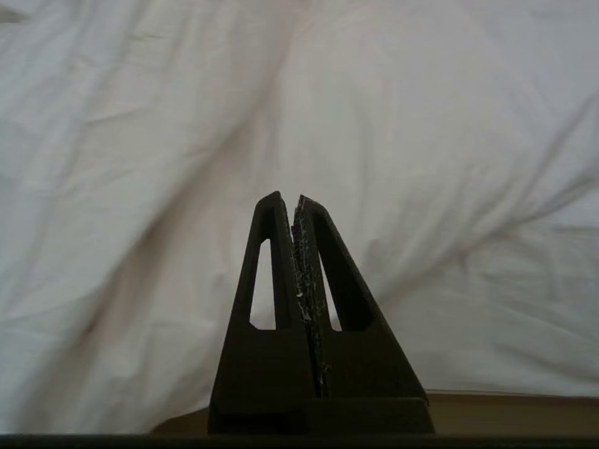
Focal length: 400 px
The point at (488, 184) has a depth from the camera of 31.2 cm.
Between the point at (114, 328) and the hanging duvet @ (175, 156), the one lying at greater depth is the point at (114, 328).
Measured from the camera, the point at (254, 187) is 30.8 cm away.
The straight-line distance between the point at (316, 121) and the point at (587, 189) is 23.3 cm.
In camera coordinates, the point at (515, 142) has a depth of 32.0 cm.
The point at (114, 328) and the hanging duvet @ (175, 156) are 14.2 cm apart.
Between the point at (316, 121) and the point at (120, 146), the one more in the foreground is the point at (120, 146).
In this image, the depth of the point at (587, 189) is roughly 35.4 cm.
